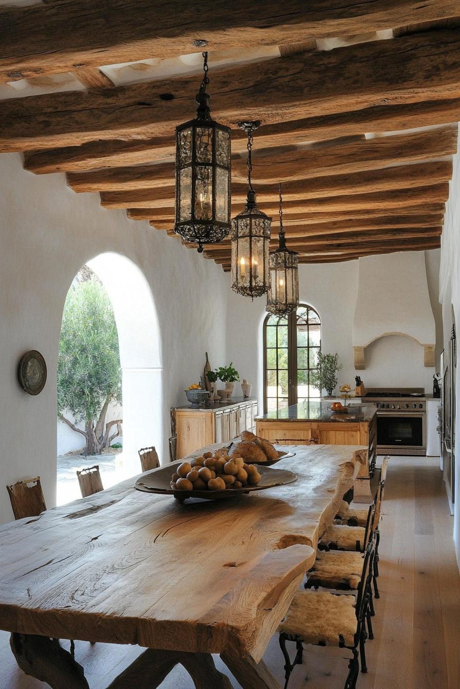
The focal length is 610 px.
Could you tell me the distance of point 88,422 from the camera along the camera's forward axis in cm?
1191

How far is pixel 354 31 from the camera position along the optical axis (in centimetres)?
272

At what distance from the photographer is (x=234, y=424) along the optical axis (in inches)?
338

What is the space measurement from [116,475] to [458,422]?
5.82 meters

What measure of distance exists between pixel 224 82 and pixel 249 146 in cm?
53

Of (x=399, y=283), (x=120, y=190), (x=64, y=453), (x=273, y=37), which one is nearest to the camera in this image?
(x=273, y=37)

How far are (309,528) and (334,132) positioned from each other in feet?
9.76

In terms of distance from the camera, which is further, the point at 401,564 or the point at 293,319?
the point at 293,319

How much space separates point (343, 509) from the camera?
13.2ft

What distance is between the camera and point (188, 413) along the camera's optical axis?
305 inches

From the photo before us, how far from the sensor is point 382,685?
279cm

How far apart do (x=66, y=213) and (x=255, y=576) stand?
4.44 m

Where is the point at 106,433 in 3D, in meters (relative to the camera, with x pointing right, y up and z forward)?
(-2.51, -1.81, 12.31)

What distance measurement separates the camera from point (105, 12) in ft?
9.29

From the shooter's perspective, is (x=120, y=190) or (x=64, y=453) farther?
(x=64, y=453)

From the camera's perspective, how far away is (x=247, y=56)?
361 centimetres

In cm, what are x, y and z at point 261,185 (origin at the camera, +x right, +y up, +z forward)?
(30, 153, 585)

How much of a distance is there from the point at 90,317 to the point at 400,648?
9494 millimetres

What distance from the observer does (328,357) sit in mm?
10266

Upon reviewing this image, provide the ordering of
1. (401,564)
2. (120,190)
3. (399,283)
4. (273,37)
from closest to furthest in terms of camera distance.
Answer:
(273,37) < (401,564) < (120,190) < (399,283)

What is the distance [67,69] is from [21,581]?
8.20 ft

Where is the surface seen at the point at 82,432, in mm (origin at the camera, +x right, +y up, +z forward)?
(-2933, -1749, 12039)
